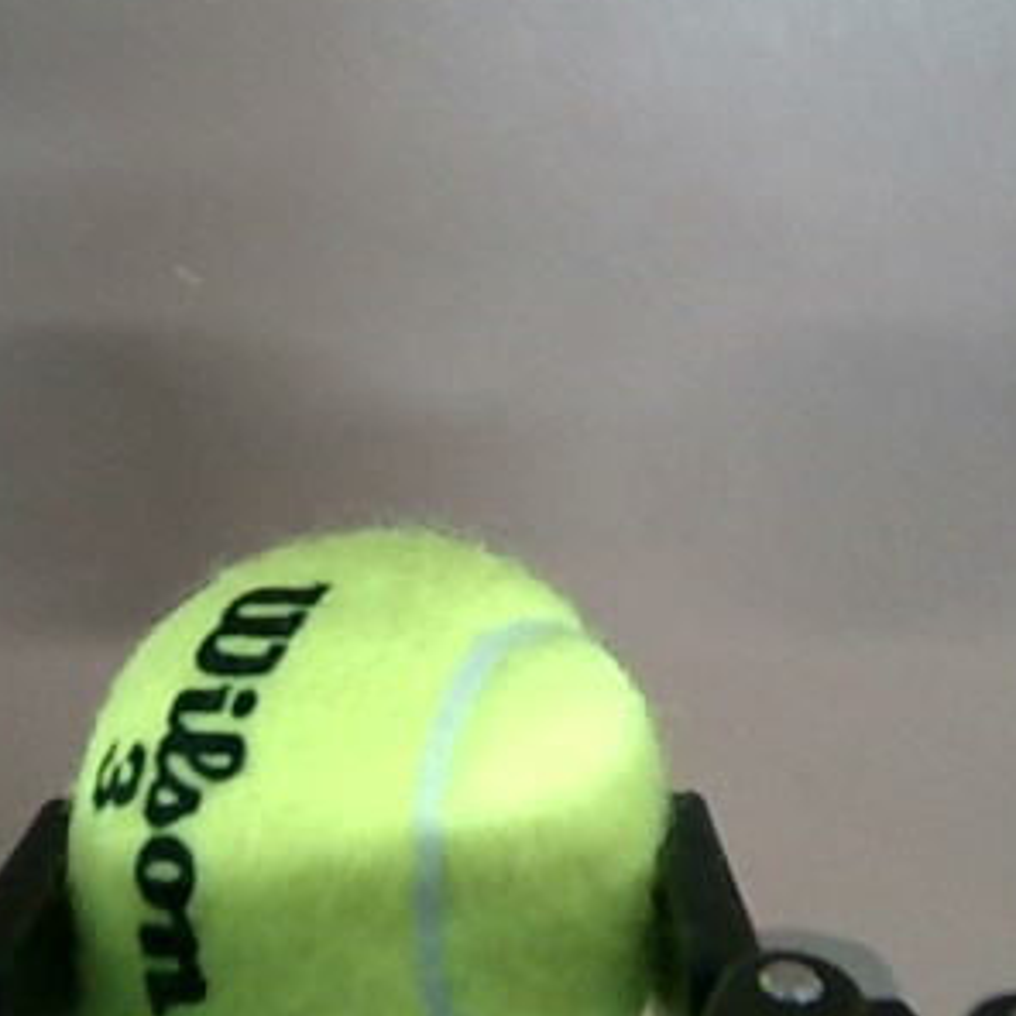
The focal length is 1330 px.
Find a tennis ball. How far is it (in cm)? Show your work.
Position in the image: (372, 804)
Endpoints: (70, 856), (657, 856)
Size in the image = 657 − 70 = 587 px
True size ≈ 5.9 cm
Distance from the camera = focal length × true size ÷ size in the image = 1330 × 5.9 ÷ 587 = 13.4 cm
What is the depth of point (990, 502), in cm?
28.9
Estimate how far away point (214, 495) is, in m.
0.28
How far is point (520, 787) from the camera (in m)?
0.13
